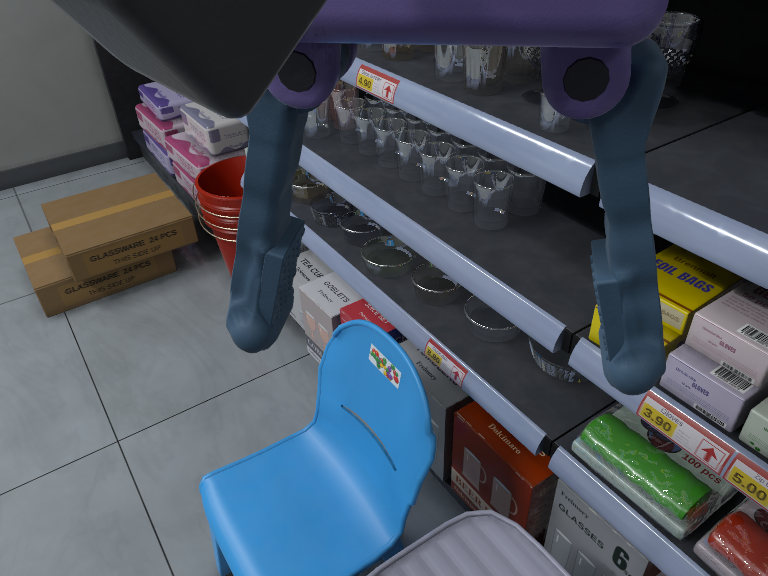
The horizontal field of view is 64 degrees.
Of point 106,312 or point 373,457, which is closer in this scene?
point 373,457

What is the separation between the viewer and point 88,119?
2.718 m

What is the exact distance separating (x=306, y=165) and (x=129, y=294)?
3.452 ft

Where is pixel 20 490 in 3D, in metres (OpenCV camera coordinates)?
(-0.832, 0.464, 1.420)

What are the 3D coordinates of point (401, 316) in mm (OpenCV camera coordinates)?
(33, 53, 1154)

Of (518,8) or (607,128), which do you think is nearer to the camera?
(518,8)

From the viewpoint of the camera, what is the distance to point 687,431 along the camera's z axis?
2.179 ft

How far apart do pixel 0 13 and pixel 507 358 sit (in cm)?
242.5

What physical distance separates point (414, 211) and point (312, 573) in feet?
1.962

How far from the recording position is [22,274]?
83.90 inches

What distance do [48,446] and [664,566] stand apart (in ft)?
4.564

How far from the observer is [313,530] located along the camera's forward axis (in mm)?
1023

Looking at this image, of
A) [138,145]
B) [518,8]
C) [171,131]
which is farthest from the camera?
[138,145]

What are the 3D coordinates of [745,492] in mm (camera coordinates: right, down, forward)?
(363, 205, 622)

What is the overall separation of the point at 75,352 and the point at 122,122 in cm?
135.8

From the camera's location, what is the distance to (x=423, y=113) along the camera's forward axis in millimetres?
851

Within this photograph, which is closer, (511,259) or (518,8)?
(518,8)

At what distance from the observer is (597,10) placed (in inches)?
4.42

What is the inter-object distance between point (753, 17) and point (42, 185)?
2.706 metres

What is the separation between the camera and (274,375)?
66.61 inches

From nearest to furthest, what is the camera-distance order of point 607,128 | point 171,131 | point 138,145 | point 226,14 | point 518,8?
1. point 226,14
2. point 518,8
3. point 607,128
4. point 171,131
5. point 138,145

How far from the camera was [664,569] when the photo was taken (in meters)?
0.771

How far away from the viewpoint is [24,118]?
8.458 feet
